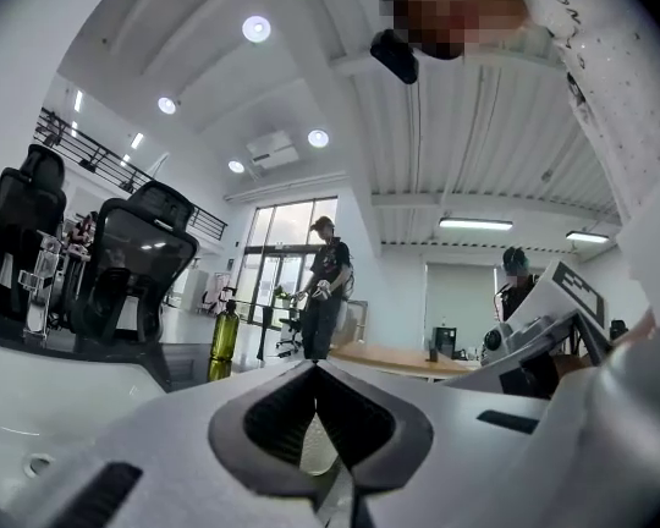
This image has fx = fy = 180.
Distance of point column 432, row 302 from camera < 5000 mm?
Yes
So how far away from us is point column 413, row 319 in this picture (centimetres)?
Around 373.2 cm.
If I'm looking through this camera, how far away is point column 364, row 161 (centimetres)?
Roughly 210.5 cm.
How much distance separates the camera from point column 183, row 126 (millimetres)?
3592 mm.
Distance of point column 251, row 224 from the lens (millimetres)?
5718 mm or so.
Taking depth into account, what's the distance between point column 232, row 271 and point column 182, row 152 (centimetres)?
It's about 395.1 cm.
